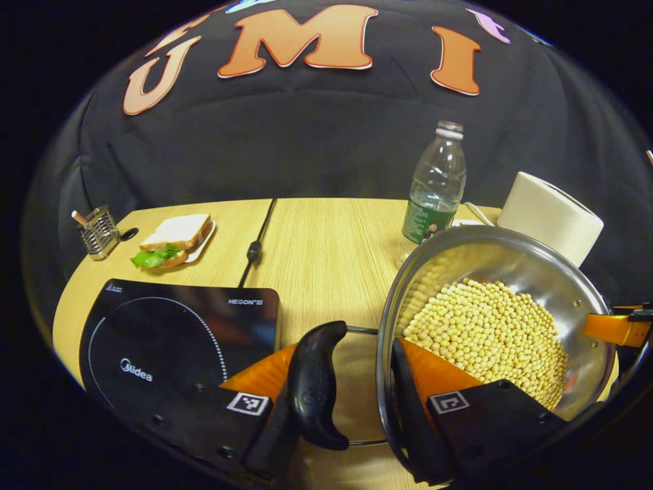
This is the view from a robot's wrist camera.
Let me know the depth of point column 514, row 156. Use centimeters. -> It's roughly 37 cm from the lens.
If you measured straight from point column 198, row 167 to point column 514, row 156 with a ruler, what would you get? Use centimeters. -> That's roughly 85 cm.
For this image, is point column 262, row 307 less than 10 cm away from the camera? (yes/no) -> no
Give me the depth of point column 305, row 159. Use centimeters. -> Maybe 44 cm.
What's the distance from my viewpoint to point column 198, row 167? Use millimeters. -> Around 443 mm.
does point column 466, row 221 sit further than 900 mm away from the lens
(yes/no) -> no
